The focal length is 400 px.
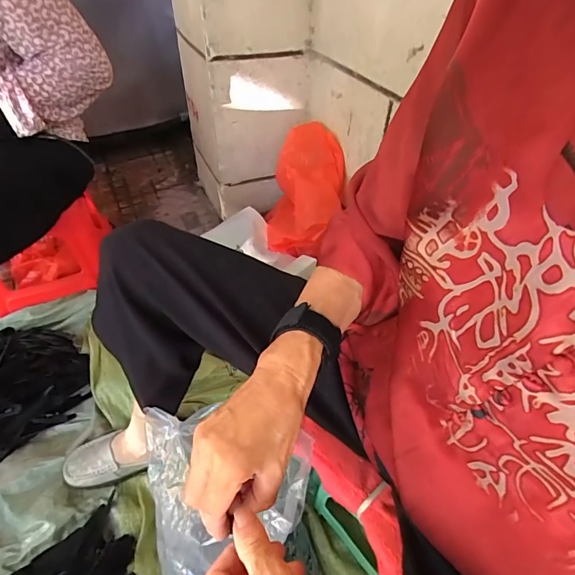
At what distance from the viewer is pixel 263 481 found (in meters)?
0.284

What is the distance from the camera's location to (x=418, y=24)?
598 millimetres

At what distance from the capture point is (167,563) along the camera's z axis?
1.465ft

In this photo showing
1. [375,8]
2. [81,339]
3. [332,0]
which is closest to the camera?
[375,8]

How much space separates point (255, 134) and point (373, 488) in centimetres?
80.6

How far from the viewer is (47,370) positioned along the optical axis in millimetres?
768

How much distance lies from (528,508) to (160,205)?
45.41 inches

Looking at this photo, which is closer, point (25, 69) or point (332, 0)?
point (25, 69)

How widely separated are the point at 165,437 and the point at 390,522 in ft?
0.891

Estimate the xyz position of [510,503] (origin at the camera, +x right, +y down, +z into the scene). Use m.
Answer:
(0.144, 0.140, 0.260)

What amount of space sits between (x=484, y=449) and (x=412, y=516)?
0.082 metres

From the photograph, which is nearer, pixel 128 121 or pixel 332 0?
pixel 332 0

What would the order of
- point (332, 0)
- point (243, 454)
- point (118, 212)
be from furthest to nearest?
point (118, 212) → point (332, 0) → point (243, 454)

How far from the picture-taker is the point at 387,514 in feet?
1.389

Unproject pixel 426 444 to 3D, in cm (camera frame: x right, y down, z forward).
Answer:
(10.8, 12.2, 31.1)

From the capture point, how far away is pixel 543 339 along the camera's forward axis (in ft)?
0.663

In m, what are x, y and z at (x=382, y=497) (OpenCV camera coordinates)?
(0.103, 0.228, 0.436)

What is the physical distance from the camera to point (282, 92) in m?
0.918

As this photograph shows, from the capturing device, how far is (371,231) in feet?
1.171

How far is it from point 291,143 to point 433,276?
696 mm

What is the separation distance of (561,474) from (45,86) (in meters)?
0.766

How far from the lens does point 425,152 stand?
24.2 centimetres

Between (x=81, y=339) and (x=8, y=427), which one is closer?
(x=8, y=427)
